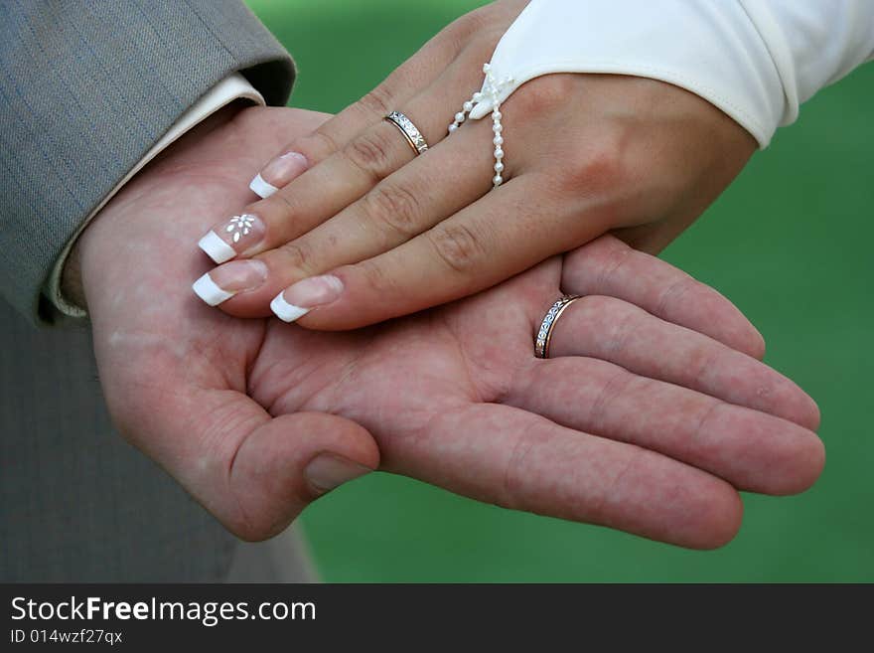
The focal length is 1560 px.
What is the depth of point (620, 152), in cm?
43.6
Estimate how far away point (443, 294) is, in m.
0.42
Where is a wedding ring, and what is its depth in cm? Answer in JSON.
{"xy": [550, 325], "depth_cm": 41.6}
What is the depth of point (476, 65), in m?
0.46
